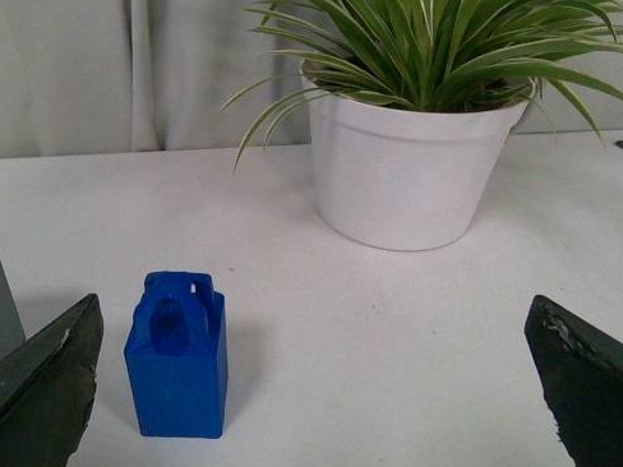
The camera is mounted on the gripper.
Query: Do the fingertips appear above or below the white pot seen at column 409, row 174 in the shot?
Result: below
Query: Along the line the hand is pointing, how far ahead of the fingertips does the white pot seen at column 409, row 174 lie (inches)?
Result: 10.1
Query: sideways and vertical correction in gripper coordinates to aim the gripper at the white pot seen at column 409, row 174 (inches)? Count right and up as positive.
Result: [3.9, -4.2]
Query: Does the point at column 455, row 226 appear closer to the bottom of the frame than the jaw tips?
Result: no
